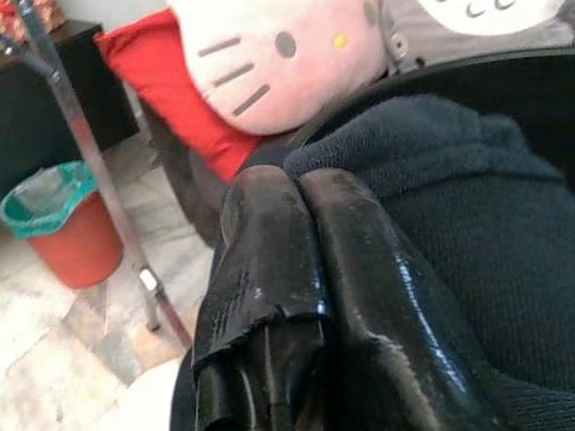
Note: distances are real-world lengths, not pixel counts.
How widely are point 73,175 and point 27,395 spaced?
0.552 meters

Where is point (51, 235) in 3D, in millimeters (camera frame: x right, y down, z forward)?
(-578, 50, 1184)

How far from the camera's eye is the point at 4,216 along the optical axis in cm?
117.4

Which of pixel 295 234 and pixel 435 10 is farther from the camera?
pixel 435 10

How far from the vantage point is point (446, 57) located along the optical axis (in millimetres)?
828

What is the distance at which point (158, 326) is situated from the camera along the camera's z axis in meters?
1.157

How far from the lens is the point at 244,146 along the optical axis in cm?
90.1

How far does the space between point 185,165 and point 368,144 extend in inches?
40.47

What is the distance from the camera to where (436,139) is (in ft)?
0.408

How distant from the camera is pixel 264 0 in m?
0.814

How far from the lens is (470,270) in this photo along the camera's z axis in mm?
116

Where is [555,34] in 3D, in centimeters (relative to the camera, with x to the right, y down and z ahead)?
(38.7, -26.3, 75.7)

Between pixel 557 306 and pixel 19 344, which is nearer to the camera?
pixel 557 306

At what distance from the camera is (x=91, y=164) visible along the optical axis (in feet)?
2.331

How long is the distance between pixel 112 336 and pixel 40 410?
22.2 cm

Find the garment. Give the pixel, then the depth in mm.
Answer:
[498,252], 120 mm

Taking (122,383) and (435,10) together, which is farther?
(122,383)

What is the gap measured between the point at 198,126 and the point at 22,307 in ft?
2.680
